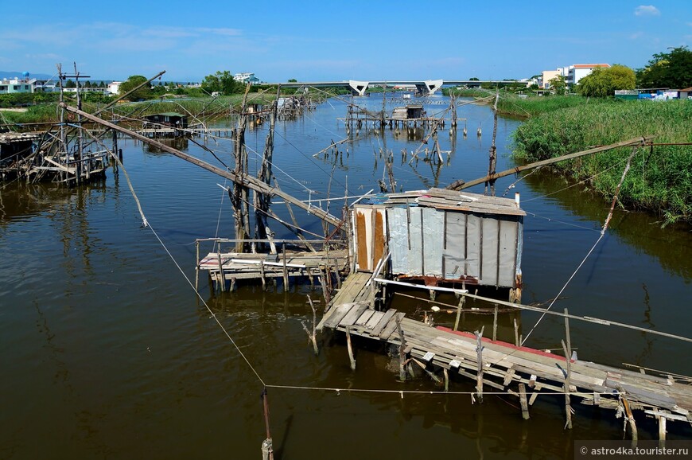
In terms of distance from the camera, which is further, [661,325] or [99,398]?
[661,325]

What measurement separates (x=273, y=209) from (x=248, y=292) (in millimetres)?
10240

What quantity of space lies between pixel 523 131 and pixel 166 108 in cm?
5058

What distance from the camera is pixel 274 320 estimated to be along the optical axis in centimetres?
1609

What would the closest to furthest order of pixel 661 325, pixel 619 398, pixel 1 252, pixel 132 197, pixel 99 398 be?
pixel 619 398
pixel 99 398
pixel 661 325
pixel 1 252
pixel 132 197

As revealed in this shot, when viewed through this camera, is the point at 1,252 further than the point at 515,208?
Yes

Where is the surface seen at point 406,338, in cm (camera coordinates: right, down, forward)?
(143, 259, 1238)

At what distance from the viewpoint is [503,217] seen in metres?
15.6

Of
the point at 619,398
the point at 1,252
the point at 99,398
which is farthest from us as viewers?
the point at 1,252

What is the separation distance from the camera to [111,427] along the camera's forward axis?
11.3 metres

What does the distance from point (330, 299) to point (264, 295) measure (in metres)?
2.99

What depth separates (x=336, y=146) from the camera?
163 feet

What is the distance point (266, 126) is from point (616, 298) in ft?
196

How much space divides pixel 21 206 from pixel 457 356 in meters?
27.3

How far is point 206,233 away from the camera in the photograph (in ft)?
77.7

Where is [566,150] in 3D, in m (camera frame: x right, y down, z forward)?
(14.20, -5.09, 33.44)

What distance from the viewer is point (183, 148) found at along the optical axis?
2041 inches

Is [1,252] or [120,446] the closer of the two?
[120,446]

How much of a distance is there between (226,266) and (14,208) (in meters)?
18.5

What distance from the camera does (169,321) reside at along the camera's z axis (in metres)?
15.9

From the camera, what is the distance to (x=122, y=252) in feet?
70.2

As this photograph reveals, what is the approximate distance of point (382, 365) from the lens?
13211mm

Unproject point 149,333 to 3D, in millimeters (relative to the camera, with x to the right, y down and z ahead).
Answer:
(-5694, 3014, 15094)
